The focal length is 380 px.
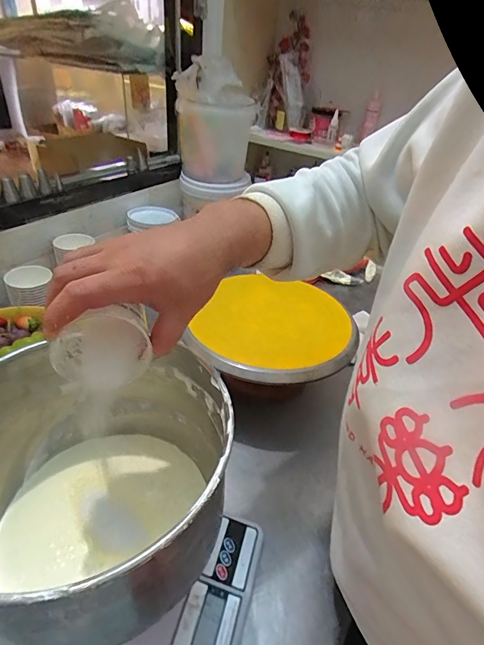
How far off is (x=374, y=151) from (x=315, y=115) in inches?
38.84

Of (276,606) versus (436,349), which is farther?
(276,606)

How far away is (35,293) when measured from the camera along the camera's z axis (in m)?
0.713

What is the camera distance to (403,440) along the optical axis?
222 millimetres

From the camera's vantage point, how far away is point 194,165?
3.347ft

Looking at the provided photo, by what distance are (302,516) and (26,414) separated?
35.6cm

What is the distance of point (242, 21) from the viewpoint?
109.6cm

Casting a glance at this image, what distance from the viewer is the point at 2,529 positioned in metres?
0.343

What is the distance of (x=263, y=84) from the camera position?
50.61 inches

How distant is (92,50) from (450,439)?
4.064 feet

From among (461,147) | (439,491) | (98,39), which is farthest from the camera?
(98,39)

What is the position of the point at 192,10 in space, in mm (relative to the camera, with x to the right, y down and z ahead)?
(-130, -819, 987)

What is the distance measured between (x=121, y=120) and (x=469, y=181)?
1691 millimetres

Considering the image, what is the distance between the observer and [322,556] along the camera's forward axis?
449mm

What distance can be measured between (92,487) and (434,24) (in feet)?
4.605

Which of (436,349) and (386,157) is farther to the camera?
(386,157)

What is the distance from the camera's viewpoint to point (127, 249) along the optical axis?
276 millimetres

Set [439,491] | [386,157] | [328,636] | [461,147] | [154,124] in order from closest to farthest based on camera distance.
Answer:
[439,491] < [461,147] < [386,157] < [328,636] < [154,124]

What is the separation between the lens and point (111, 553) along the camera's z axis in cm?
34.0

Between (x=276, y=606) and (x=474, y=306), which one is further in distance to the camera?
(x=276, y=606)

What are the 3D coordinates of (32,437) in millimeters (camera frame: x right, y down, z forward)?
(-216, 119, 388)

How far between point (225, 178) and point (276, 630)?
39.01 inches

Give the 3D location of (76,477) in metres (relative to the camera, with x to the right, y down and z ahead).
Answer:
(-0.175, 0.164, 0.398)
